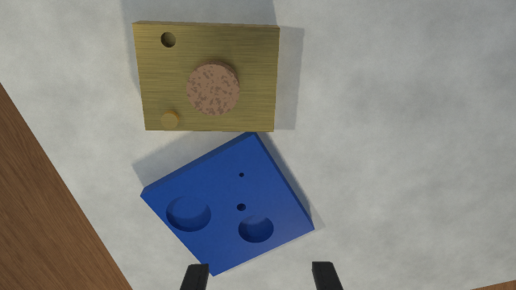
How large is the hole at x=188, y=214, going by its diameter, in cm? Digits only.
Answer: 5
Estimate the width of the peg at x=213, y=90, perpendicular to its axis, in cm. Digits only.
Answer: 5
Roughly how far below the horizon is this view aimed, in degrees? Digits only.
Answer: 64
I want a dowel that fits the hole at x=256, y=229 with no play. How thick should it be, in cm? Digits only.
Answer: 4
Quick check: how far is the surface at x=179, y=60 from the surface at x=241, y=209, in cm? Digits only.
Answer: 19
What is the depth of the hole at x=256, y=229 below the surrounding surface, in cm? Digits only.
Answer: 1
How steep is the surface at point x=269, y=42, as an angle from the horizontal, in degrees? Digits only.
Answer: 0
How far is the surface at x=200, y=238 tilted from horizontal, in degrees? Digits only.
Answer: 0
